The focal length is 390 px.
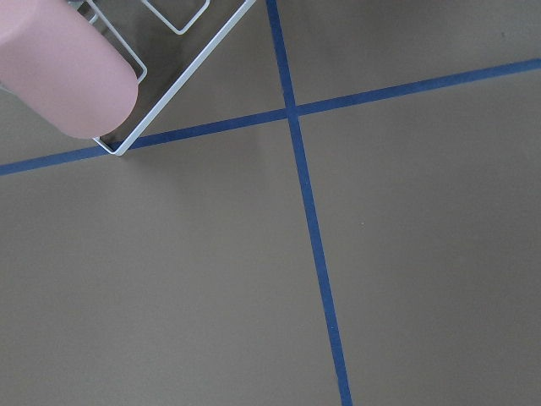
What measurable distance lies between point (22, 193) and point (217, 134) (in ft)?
0.660

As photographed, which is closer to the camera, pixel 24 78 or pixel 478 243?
pixel 24 78

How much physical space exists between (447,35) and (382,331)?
0.283 m

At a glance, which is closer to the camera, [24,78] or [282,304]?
[24,78]

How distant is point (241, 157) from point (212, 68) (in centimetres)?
9.1

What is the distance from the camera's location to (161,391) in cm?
37.6

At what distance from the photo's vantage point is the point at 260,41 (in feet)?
1.230

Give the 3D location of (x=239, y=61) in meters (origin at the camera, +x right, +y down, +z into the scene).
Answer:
(-0.030, -0.138, 0.376)

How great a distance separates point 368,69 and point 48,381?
0.430 m

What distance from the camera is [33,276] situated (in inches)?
15.12

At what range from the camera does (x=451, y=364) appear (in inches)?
14.28

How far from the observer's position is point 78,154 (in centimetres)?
38.3

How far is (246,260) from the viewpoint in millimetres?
374

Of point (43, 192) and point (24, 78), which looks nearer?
point (24, 78)

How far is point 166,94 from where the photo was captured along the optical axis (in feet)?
1.215

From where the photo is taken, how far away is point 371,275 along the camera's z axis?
1.206 feet

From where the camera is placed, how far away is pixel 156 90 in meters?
0.378

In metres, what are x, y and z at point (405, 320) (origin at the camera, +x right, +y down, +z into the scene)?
(0.125, 0.107, 0.365)

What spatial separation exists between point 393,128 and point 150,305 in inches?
11.23

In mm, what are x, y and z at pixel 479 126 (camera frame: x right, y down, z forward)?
(193, -73, 364)

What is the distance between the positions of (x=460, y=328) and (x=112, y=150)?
1.206 ft
